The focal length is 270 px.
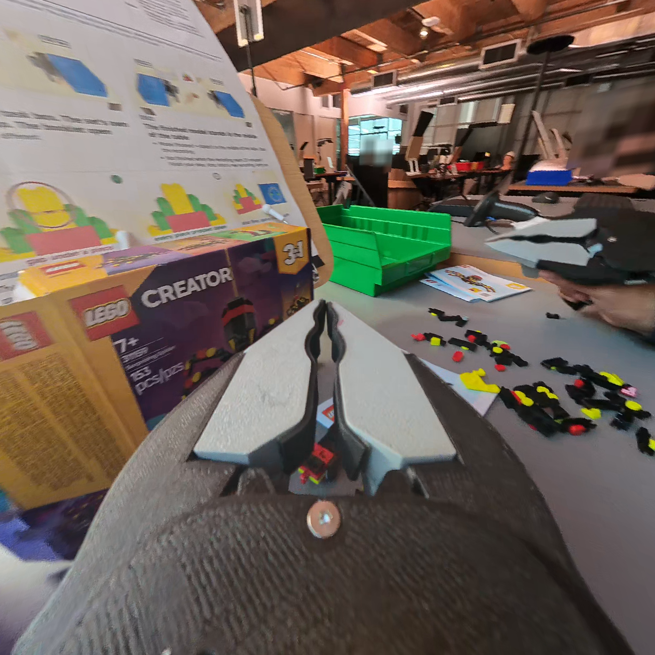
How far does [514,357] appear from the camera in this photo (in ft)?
0.936

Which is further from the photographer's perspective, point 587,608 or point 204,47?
point 204,47

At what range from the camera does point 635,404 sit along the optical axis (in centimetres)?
22.2

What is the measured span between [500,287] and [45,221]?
1.750ft

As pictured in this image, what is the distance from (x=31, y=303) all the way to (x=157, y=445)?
0.285 ft

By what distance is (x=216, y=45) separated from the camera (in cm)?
30.3

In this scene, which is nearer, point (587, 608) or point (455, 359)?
point (587, 608)

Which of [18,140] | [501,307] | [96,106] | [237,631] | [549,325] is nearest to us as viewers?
[237,631]

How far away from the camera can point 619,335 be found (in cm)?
32.2

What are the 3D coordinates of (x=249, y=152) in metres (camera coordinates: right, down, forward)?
(-0.085, -0.191, 0.300)

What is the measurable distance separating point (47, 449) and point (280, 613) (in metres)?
0.140

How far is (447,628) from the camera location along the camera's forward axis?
0.039 meters

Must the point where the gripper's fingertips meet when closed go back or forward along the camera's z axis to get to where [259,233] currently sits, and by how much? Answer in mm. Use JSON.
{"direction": "forward", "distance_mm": 41}

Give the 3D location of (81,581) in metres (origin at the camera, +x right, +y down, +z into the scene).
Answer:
(-0.041, 0.042, 0.046)

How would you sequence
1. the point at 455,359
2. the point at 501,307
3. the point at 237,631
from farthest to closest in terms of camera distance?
the point at 501,307
the point at 455,359
the point at 237,631

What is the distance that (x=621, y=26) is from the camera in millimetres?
4284

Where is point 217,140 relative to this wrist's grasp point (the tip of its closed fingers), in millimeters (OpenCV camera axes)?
(-109, -172, 123)

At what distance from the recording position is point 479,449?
0.215ft

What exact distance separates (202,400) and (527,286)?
0.539 meters

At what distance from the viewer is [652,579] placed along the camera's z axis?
0.134 meters

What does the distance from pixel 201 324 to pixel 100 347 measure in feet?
0.156

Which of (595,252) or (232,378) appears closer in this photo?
(232,378)

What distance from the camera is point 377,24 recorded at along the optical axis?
477.6 centimetres

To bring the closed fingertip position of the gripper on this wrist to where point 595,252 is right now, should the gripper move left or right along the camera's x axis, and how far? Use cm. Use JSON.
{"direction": "right", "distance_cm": 28.5}

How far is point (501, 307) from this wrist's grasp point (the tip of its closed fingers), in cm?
34.8

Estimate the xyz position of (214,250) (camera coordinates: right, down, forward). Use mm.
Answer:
(-64, -43, 154)

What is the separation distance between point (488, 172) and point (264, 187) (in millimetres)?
5716
